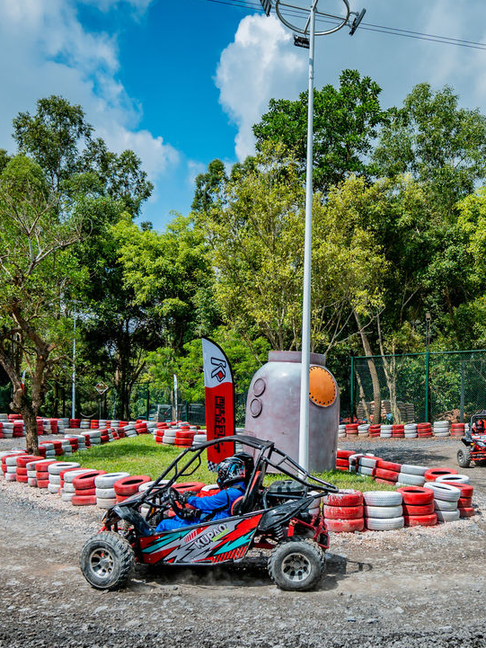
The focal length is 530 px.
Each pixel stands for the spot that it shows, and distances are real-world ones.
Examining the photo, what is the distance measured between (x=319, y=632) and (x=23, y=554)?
4.26 metres

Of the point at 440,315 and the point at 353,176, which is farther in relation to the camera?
the point at 440,315

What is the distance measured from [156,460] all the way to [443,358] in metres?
14.7

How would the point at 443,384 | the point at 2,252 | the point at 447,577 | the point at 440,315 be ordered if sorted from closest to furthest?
the point at 447,577, the point at 2,252, the point at 443,384, the point at 440,315

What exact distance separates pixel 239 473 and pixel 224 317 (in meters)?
13.6

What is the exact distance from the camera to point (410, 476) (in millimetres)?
9539

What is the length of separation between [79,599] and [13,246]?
46.3ft

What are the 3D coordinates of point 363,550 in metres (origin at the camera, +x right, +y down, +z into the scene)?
(1.57, 2.95, 6.71)

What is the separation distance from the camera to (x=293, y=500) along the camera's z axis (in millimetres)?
5692

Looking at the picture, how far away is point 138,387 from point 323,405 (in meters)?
29.2

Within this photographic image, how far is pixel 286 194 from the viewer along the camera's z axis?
699 inches

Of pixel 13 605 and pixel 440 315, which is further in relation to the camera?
pixel 440 315

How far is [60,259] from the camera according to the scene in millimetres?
16790

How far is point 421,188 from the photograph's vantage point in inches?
1115

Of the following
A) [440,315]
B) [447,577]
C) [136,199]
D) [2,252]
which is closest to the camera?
[447,577]

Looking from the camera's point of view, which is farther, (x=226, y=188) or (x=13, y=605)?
(x=226, y=188)

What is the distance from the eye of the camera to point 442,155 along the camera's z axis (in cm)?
3227

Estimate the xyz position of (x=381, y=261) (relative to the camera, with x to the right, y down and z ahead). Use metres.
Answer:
(5.97, -2.67, 22.74)

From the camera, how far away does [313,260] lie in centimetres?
1712

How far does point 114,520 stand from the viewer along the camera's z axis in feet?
19.1

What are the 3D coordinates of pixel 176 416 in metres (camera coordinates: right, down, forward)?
(-3.28, 4.57, 25.78)

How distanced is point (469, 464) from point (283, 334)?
22.9 ft

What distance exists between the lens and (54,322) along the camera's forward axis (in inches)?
715
